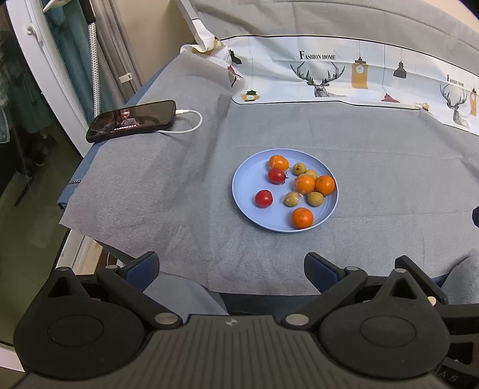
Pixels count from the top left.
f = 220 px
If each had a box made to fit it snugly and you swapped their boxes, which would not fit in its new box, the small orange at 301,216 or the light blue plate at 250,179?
the light blue plate

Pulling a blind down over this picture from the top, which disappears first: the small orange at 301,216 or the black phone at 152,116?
the black phone

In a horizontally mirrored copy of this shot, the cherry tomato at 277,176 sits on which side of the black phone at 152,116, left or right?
left

